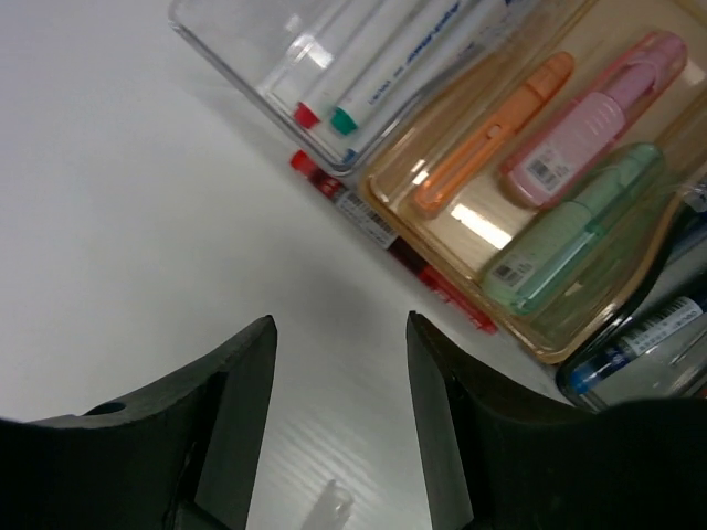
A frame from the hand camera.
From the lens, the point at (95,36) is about 204 millimeters away.
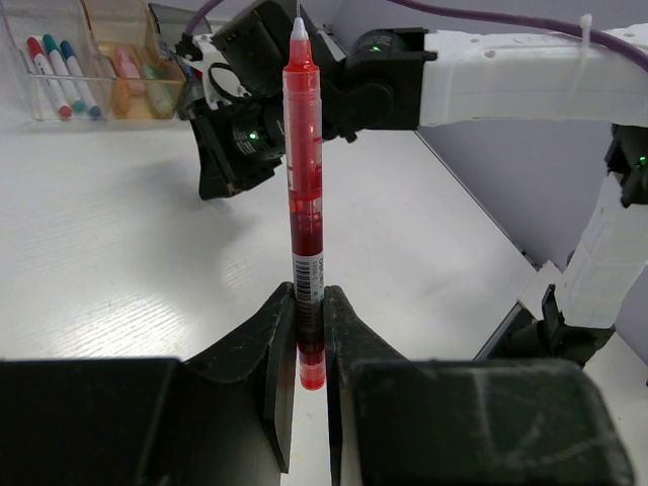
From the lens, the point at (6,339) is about 307 millimeters away.
